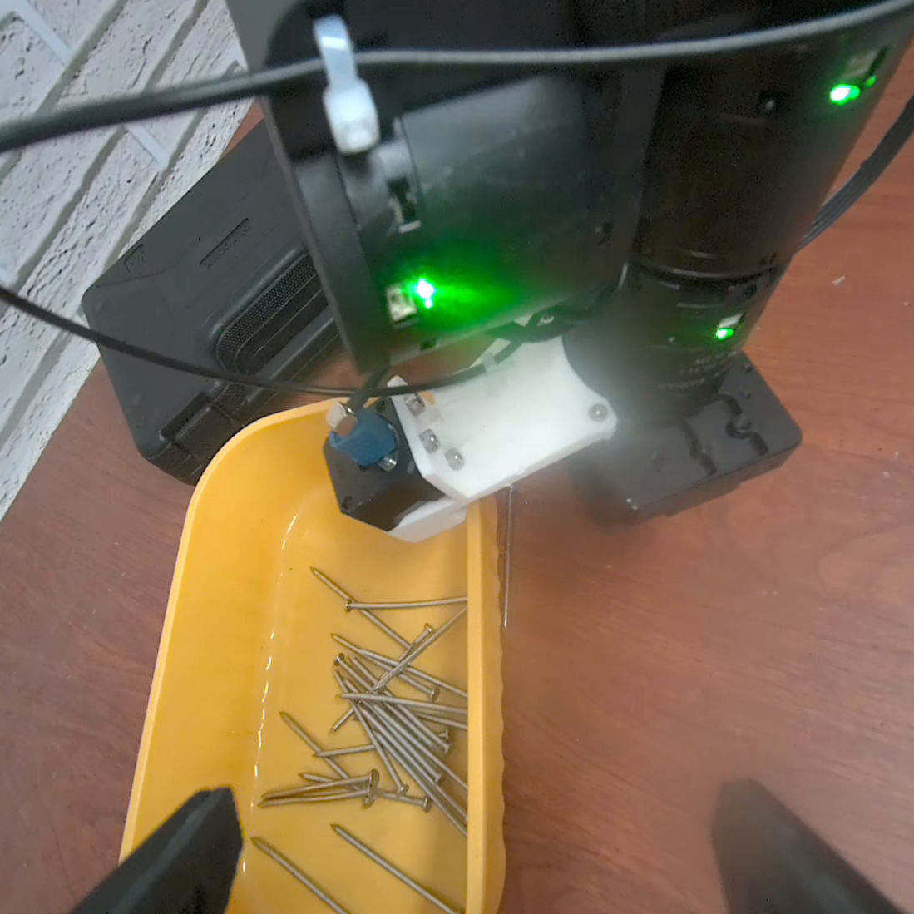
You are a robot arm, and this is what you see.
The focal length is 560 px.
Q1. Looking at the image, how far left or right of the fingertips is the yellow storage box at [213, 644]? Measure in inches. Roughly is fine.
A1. Left 5 inches.

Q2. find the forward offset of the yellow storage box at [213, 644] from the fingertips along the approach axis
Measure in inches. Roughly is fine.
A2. 6 inches.

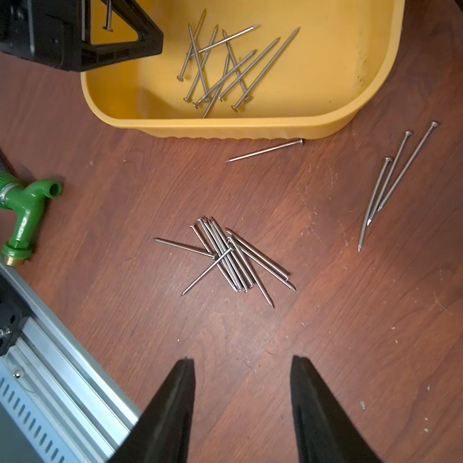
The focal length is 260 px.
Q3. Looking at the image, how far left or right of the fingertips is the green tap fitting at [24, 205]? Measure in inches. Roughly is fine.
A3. Left 10 inches.

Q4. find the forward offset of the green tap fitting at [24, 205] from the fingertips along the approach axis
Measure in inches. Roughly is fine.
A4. 8 inches.

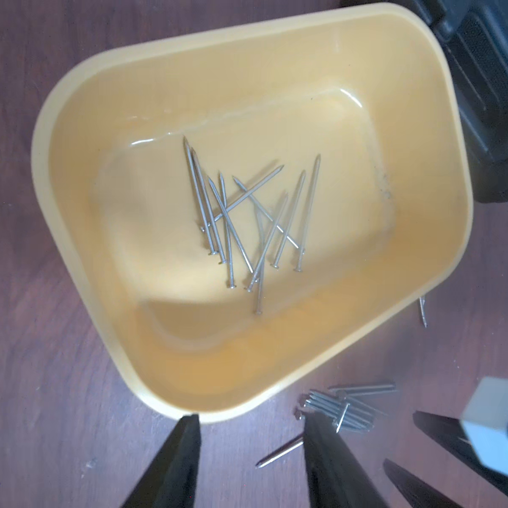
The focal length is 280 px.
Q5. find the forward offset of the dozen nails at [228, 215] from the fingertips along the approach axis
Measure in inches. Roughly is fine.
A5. 5 inches.

